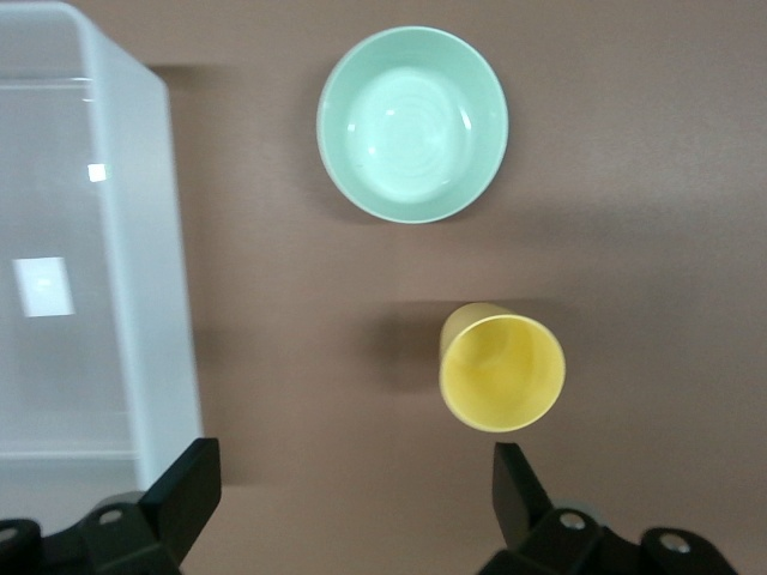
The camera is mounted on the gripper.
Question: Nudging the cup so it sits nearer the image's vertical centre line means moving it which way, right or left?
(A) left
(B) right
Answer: A

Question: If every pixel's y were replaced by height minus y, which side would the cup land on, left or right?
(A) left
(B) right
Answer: B

